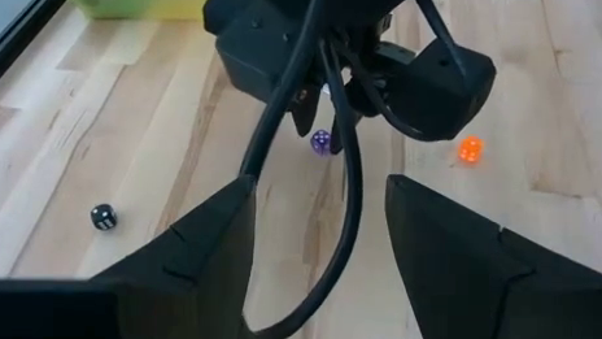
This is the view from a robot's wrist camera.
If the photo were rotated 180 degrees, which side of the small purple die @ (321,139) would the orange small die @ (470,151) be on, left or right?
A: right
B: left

B

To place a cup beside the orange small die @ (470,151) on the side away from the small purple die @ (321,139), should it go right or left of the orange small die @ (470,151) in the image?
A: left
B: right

B

